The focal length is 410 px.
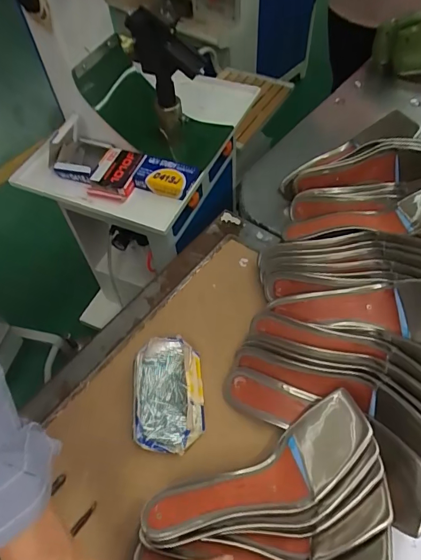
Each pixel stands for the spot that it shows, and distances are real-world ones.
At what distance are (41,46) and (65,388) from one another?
0.620 meters

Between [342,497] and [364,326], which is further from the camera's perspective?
[364,326]

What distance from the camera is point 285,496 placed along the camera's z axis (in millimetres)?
392

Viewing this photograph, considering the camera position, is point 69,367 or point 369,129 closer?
point 69,367

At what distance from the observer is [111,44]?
808 mm

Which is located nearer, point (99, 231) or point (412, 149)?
point (412, 149)

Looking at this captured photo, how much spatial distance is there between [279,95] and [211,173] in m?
0.323

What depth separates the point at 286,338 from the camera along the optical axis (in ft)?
1.596

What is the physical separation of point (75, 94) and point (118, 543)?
2.511ft

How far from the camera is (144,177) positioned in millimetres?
807

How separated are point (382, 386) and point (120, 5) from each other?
76.8 centimetres

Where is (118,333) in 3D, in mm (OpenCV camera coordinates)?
(-124, 72, 555)

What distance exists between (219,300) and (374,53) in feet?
1.621

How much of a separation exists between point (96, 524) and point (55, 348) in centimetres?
90.2

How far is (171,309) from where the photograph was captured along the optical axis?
1.897ft

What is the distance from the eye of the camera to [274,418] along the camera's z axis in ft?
1.495

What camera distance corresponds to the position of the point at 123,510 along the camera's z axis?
1.427 feet

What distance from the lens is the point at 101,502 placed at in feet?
1.436

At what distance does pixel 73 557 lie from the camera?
1.091 feet

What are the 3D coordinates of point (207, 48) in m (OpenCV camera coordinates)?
(-0.011, -0.737, 1.306)

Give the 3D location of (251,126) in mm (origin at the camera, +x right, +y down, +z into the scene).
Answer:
(108, -409, 1091)

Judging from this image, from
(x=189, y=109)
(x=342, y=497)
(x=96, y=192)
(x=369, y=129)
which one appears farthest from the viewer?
(x=189, y=109)

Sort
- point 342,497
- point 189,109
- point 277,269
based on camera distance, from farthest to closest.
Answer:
point 189,109, point 277,269, point 342,497
